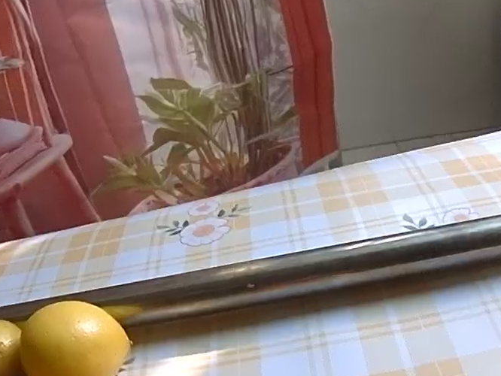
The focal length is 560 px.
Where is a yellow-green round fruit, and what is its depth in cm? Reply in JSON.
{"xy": [71, 346], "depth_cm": 29.0}
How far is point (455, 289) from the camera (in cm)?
31.8
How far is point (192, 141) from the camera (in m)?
0.881
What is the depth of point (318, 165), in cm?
107.0
